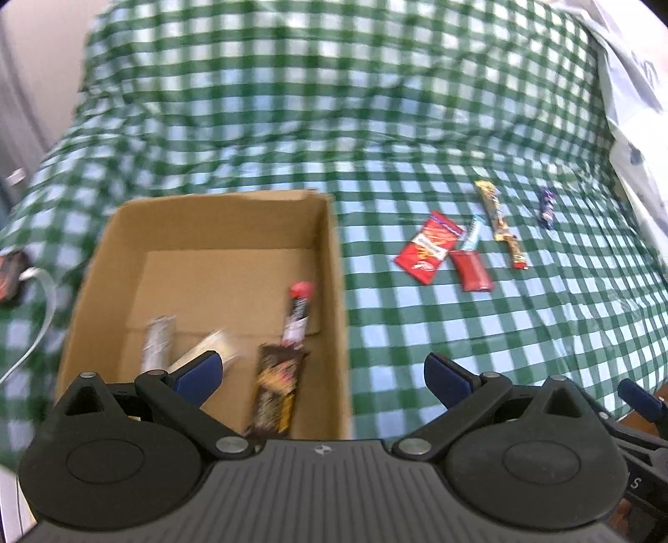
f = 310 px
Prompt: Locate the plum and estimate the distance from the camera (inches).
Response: Not in the image.

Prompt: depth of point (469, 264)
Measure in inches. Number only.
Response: 17.8

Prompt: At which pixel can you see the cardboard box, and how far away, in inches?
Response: (334, 267), 11.9 inches

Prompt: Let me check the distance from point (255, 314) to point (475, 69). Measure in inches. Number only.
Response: 25.1

